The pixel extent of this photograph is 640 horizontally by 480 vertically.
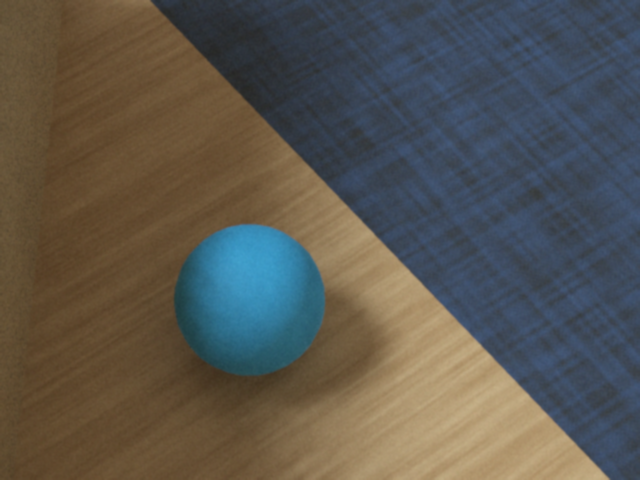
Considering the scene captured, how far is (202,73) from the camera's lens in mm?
687

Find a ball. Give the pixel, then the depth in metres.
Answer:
(249,300), 0.558 metres

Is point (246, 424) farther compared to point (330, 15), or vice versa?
point (330, 15)

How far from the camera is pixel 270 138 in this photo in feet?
2.187

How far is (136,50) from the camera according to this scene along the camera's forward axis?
694mm

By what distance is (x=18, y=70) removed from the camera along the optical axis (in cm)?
59.1

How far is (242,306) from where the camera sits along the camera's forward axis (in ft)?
1.830

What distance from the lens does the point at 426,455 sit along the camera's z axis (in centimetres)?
58.2

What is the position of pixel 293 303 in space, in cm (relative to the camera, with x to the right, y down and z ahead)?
(-1.0, 2.3, 56.4)

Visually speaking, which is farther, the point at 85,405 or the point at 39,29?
the point at 39,29

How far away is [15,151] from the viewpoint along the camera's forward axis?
583mm

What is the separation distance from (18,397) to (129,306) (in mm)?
59

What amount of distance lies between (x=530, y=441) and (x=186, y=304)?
0.139 metres

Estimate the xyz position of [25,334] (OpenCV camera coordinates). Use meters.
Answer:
(-0.114, 0.037, 0.603)

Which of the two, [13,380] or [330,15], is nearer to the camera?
[13,380]

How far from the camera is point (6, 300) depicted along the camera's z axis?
1.847 ft

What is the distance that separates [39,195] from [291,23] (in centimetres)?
14.6

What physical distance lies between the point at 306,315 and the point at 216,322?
33 millimetres
